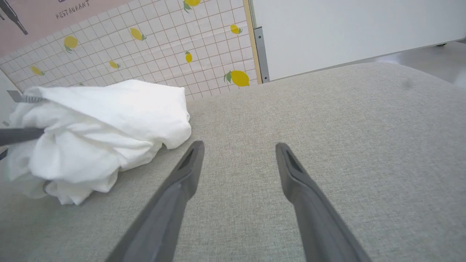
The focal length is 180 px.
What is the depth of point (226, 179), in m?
0.186
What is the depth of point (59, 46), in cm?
78.4
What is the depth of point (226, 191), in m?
0.175
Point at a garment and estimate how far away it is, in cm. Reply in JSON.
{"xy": [91, 135], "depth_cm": 20.1}
